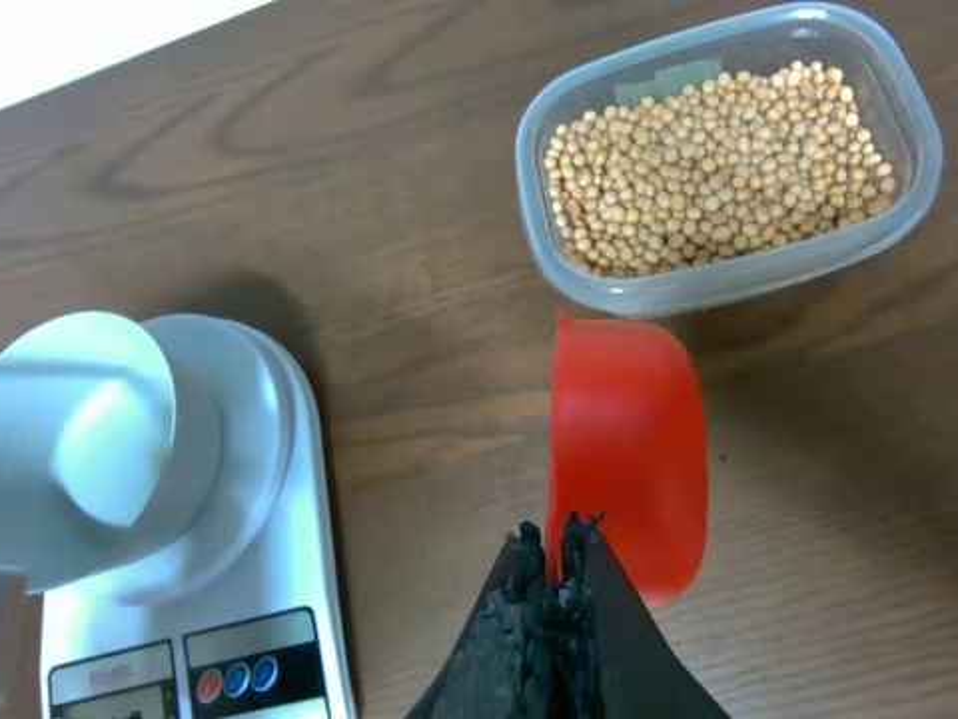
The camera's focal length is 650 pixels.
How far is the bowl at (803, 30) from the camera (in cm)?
24.8
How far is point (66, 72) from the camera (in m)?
0.466
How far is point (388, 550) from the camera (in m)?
0.312
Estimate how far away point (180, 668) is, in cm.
29.7
